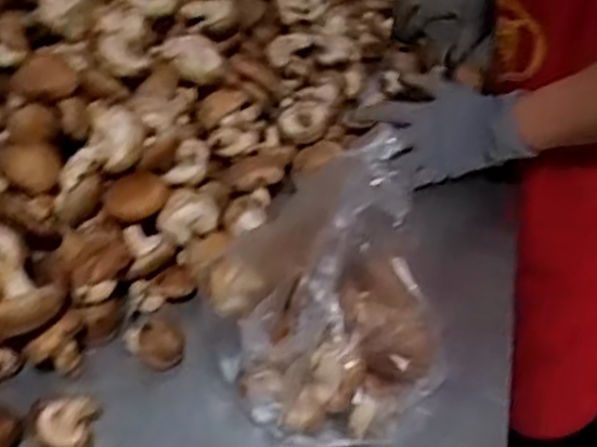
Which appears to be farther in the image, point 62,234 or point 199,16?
point 199,16

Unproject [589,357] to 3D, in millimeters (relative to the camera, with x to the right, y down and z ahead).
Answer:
(317, 146, 887)

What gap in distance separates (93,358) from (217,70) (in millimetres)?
300

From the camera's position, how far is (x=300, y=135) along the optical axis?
0.78 m

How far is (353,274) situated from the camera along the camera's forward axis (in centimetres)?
60.7

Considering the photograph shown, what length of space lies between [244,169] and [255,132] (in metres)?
0.04

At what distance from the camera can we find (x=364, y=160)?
0.53 metres

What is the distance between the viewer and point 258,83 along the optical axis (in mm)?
851

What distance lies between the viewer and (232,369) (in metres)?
0.63

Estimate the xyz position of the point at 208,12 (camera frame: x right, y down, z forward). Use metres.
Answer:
(-0.095, -0.224, 0.849)

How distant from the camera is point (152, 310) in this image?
66.0cm

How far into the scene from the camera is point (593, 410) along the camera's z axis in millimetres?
945

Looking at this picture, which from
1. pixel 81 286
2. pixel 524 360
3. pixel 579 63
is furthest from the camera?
pixel 524 360

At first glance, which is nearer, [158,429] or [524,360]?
[158,429]

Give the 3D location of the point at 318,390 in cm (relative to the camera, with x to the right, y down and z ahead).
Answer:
(1.4, 12.2, 59.0)

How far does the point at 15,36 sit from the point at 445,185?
0.43m

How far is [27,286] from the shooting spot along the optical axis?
0.57 metres

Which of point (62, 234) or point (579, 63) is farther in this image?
point (579, 63)

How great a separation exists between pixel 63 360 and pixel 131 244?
11.6 cm

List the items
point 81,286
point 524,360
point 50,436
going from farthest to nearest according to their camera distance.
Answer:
point 524,360, point 81,286, point 50,436

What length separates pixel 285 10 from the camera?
96.3 centimetres

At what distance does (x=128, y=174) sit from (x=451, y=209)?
1.068ft

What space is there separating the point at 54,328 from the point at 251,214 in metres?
0.21
